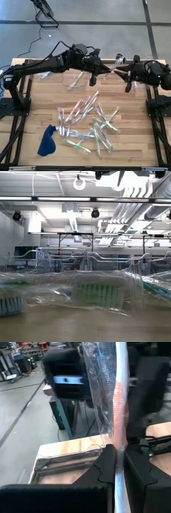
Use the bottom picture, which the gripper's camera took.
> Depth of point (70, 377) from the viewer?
roughly 19.0 cm
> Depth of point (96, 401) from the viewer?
roughly 13.3 cm
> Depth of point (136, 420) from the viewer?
roughly 13.2 cm
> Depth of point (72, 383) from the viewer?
roughly 19.6 cm
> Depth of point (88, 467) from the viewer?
roughly 56.8 cm
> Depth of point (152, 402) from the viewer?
roughly 15.5 cm
